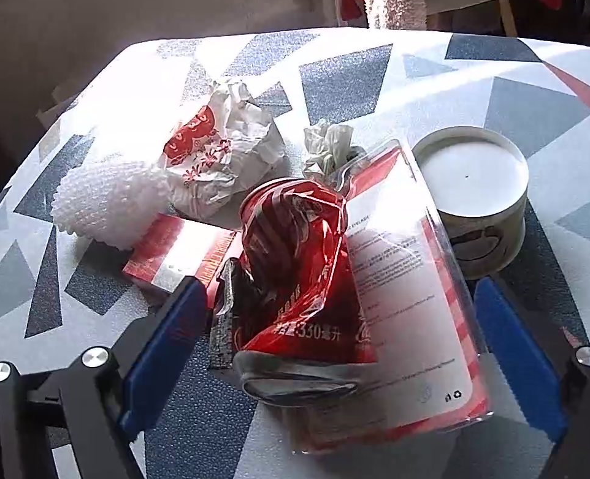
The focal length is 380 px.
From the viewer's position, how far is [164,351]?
0.089 m

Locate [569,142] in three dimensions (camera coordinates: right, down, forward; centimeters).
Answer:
(21.9, -7.1, 23.6)

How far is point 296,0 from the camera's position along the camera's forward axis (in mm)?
1038

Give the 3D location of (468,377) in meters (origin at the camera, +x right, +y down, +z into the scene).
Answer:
(0.066, 0.057, 0.131)

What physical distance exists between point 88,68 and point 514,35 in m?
1.337

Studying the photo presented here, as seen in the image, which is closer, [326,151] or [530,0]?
[326,151]

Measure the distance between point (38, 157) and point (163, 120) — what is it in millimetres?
224

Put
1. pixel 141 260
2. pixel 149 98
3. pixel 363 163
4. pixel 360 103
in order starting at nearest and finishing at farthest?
pixel 363 163 < pixel 141 260 < pixel 360 103 < pixel 149 98

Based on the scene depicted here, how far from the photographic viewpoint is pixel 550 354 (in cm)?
6.9

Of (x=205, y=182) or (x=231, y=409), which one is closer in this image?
(x=231, y=409)

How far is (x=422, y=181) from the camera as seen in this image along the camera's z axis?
18.9 cm

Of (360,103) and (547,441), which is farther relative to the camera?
(360,103)

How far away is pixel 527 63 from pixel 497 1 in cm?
66.3

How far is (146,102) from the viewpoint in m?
0.434

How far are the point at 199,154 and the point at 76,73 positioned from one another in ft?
3.677

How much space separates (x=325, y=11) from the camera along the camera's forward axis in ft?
2.995

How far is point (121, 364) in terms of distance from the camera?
0.078m

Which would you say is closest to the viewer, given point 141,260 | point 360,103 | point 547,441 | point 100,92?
point 547,441

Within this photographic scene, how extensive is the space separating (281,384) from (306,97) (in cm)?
29.0

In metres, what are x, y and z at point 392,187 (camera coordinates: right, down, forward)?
(0.055, -0.029, 0.205)

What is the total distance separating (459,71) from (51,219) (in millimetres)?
458

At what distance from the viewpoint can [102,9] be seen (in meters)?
0.905

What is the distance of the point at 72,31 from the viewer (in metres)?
0.926
